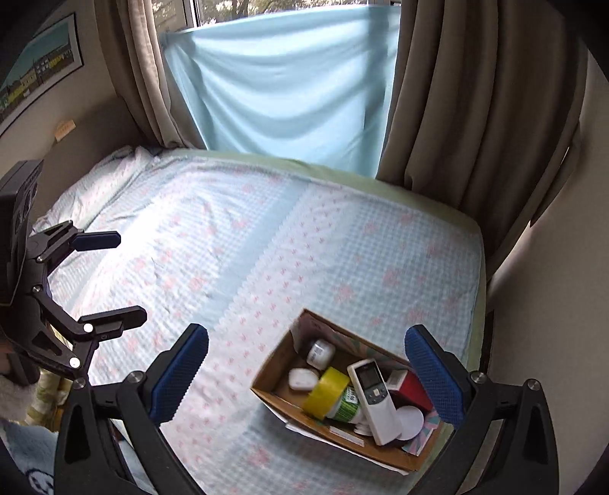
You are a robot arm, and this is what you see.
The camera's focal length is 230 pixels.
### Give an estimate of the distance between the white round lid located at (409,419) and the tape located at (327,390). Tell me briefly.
6.0 inches

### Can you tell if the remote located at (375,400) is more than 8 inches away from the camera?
Yep

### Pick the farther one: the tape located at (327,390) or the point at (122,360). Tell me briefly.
the point at (122,360)

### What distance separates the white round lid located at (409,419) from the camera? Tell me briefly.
About 11.5 inches.

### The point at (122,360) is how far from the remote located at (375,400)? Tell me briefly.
~23.6 inches

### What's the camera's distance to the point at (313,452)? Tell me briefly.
About 12.3 inches.

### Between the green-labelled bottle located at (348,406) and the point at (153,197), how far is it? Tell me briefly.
roughly 37.2 inches

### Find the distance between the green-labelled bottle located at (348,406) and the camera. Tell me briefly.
The depth is 12.4 inches.

